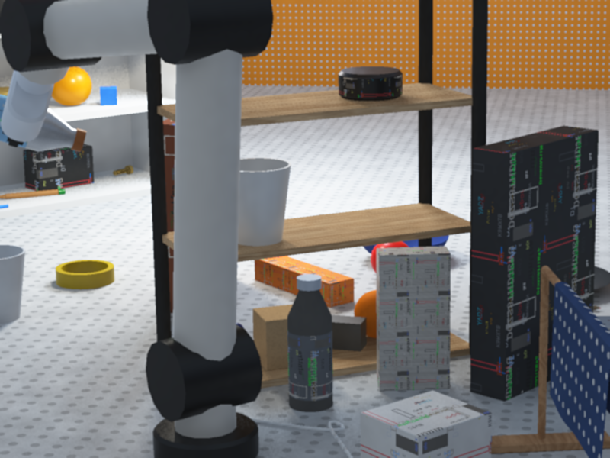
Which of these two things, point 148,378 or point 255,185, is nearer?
point 148,378

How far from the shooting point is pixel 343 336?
2.103 meters

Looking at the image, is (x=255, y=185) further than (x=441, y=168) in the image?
No

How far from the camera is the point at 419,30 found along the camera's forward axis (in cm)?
214.0

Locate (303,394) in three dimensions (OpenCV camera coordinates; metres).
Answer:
(-0.002, 0.203, 1.902)

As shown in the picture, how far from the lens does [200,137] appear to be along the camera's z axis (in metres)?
1.630

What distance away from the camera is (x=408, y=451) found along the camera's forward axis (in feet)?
5.261

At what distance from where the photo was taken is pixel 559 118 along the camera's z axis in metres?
3.884

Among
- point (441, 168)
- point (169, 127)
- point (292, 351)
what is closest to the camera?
point (292, 351)

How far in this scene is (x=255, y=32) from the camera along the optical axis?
160.9 centimetres

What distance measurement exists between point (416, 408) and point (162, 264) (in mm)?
516

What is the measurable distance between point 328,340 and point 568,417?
0.390m

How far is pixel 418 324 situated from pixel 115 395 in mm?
398

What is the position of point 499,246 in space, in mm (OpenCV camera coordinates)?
(238, 22, 1891)

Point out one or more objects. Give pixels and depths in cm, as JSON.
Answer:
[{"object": "bottle", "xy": [309, 348], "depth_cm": 188.6}, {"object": "can", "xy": [370, 83], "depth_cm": 200.4}]

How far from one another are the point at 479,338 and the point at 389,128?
1886 millimetres

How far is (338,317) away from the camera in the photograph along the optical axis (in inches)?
83.62

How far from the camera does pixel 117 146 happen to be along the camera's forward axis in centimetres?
328.1
